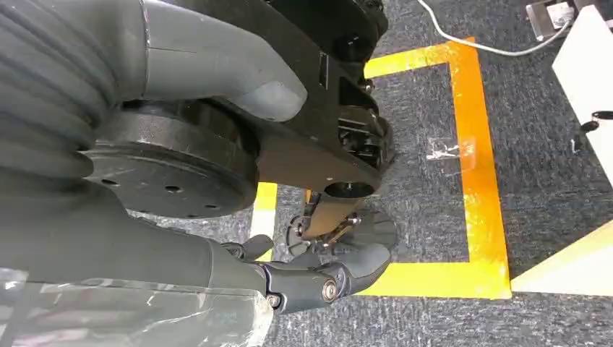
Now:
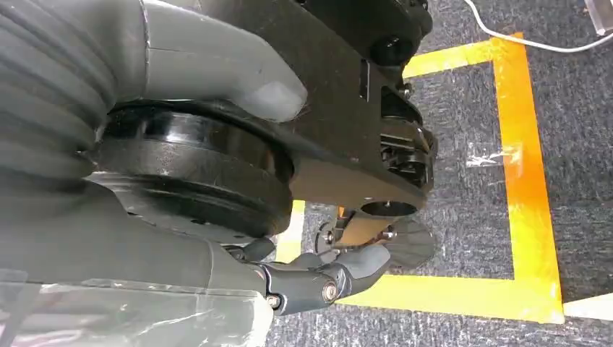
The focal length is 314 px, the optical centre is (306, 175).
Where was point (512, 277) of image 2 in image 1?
[467, 260]
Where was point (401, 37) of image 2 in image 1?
[360, 36]
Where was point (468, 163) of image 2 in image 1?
[428, 156]
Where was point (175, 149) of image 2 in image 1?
[152, 120]
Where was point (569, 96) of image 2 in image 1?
[514, 95]
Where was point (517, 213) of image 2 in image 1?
[472, 201]
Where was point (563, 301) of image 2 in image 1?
[510, 278]
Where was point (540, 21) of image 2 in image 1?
[489, 27]
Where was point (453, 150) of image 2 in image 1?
[415, 144]
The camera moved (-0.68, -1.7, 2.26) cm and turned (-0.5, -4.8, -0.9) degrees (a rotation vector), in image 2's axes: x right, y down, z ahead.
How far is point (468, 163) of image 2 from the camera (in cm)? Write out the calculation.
Same point in image 1: (428, 156)
Lens distortion: small
Corrected for the turn = (428, 156) rotated by (0.5, 4.8, 0.9) degrees = (460, 155)
Parallax in x = 460 - 468 = -8 px, too small to triangulate
Estimated depth ~ 64.1 cm
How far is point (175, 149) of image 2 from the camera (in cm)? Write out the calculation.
Same point in image 1: (152, 120)
Lens distortion: small
Corrected for the turn = (152, 120) rotated by (0.5, 4.8, 0.9) degrees = (184, 117)
Parallax in y = 117 - 149 = -32 px
Pixels from centre = 117 - 175 = -58 px
Depth = (focal length * move down - pixels from centre * move ahead) / parallax = (314 * (-1.7) - (-58) * 2.26) / (-32) = (-533.8 - (-131.08)) / (-32) = -402.72 / (-32) = 12.6 cm
